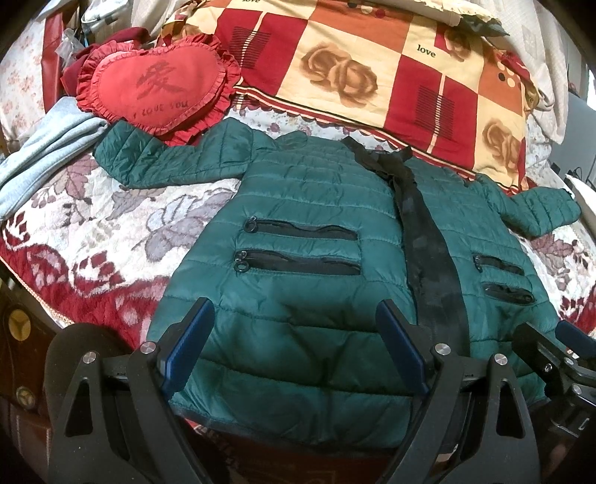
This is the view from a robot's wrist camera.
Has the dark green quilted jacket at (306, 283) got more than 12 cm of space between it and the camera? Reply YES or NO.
YES
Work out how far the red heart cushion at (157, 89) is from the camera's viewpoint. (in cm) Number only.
36.7
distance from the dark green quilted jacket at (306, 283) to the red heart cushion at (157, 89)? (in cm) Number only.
53.7
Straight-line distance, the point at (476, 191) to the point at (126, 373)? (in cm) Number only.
51.0
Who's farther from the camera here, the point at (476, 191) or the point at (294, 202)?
point at (476, 191)
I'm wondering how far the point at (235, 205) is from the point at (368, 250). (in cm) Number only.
14.4
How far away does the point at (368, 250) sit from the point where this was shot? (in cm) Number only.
19.6
